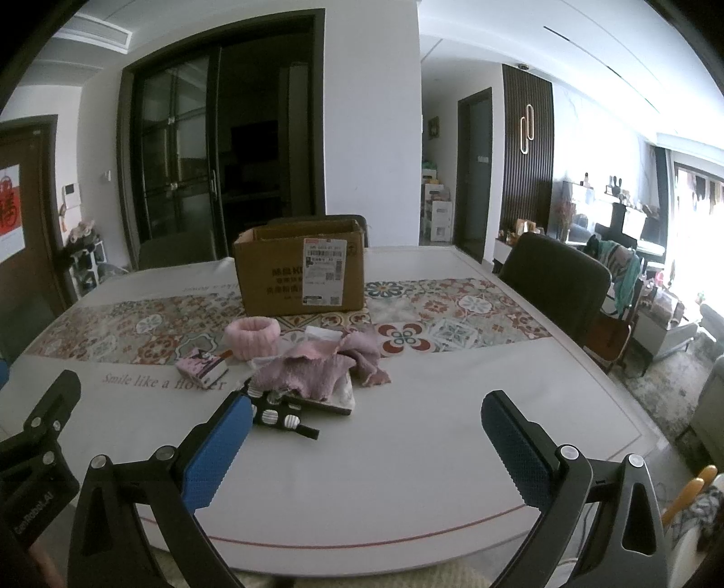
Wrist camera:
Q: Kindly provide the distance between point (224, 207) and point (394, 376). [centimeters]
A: Looks like 181.4 cm.
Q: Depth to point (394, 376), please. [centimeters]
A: 37.5 cm, roughly.
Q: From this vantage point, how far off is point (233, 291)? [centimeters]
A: It's about 62.9 cm away.
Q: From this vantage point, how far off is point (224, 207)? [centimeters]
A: 164.7 cm or so.
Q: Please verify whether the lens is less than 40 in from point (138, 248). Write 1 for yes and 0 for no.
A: 0
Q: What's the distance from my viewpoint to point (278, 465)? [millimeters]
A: Depth: 247 mm.
